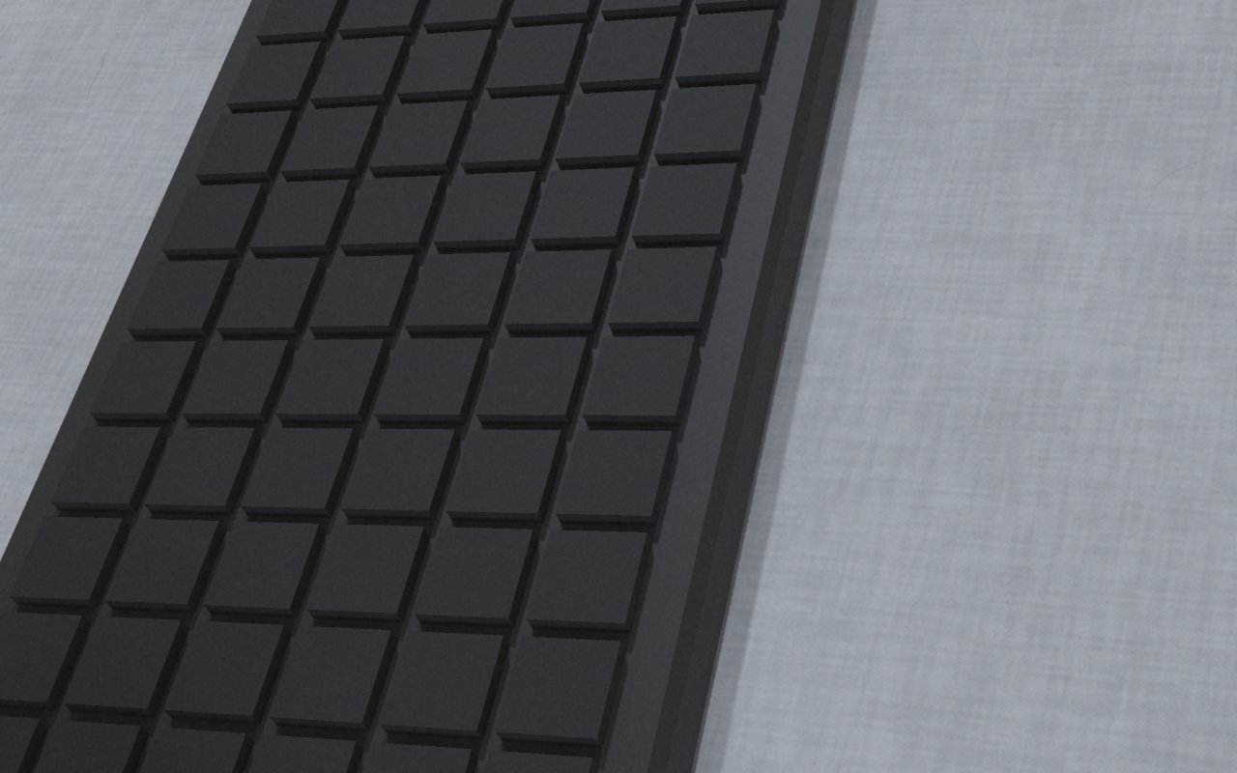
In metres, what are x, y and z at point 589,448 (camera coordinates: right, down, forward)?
(-0.005, 0.010, 0.323)

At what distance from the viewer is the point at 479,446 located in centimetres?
33.0

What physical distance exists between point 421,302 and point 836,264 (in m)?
0.07

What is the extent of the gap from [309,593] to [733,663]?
6.9cm

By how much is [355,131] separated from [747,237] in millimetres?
87

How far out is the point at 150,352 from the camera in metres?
0.37

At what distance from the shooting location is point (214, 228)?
382 millimetres

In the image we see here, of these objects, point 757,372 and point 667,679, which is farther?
point 757,372

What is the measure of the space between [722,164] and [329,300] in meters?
0.07

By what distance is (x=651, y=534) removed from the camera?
0.31 m

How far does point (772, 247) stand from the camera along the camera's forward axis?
13.48 inches

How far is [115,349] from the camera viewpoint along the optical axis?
374 millimetres

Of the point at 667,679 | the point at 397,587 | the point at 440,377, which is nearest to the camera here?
the point at 667,679

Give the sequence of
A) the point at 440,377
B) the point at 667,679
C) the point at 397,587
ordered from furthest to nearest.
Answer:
the point at 440,377 > the point at 397,587 > the point at 667,679

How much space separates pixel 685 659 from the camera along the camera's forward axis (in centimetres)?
29.9

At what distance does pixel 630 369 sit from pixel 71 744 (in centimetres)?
10.6

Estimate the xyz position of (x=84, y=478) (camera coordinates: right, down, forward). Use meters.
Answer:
(-0.093, 0.016, 0.352)

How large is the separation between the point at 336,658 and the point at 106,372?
0.293ft

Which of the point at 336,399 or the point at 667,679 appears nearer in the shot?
the point at 667,679

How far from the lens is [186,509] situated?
0.34 metres

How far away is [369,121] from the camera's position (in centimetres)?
38.7

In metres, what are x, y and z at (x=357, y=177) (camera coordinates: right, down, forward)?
(-0.049, -0.040, 0.383)

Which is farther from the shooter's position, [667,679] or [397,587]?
[397,587]
